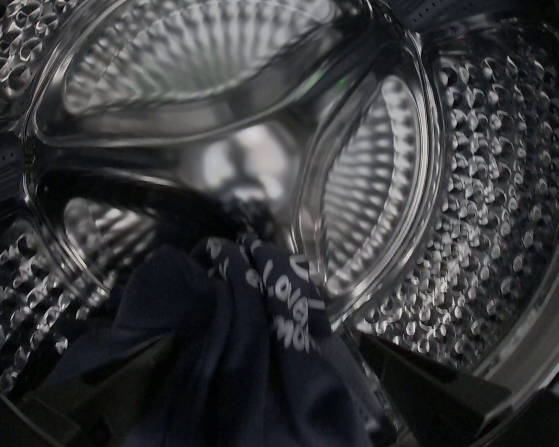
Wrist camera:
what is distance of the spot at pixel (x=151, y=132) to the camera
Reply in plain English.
The distance from the camera to the spot at pixel (x=151, y=132) is 13.0 centimetres.
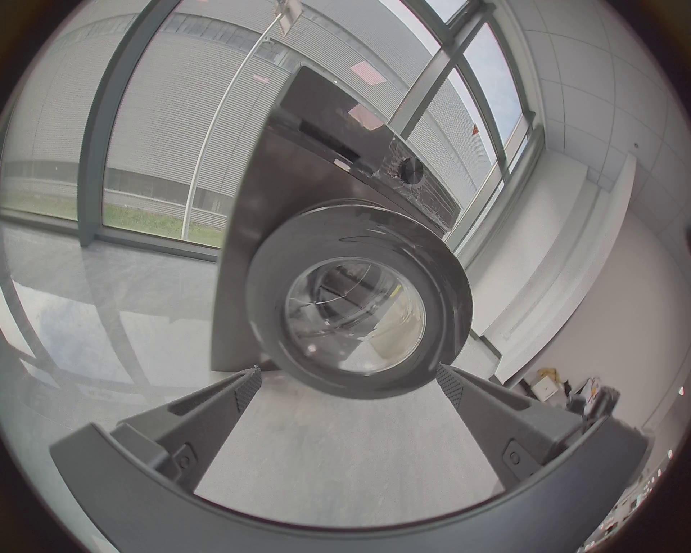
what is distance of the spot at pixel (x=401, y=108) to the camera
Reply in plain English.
The distance from the camera to the spot at pixel (x=401, y=108) is 87.8 centimetres.
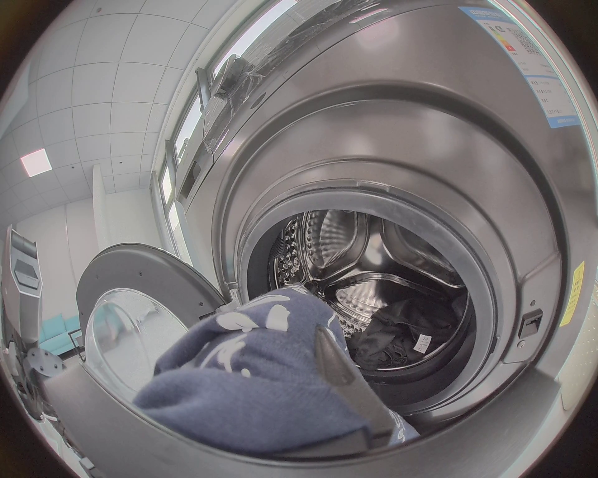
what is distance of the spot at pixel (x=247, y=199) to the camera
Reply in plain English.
The distance from the camera to the spot at pixel (x=247, y=199) is 18.9 centimetres.
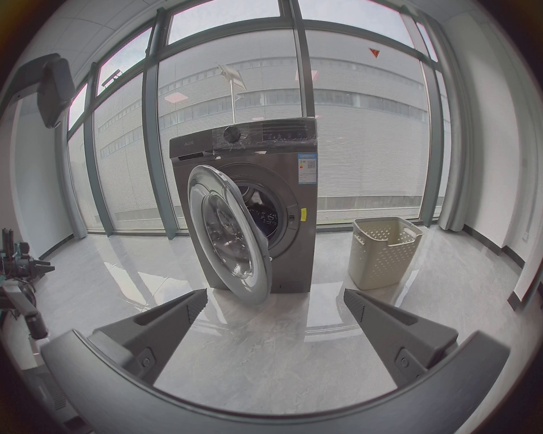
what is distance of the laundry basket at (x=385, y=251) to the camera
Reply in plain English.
The distance from the camera to the laundry basket at (x=385, y=251) is 58.5 centimetres.
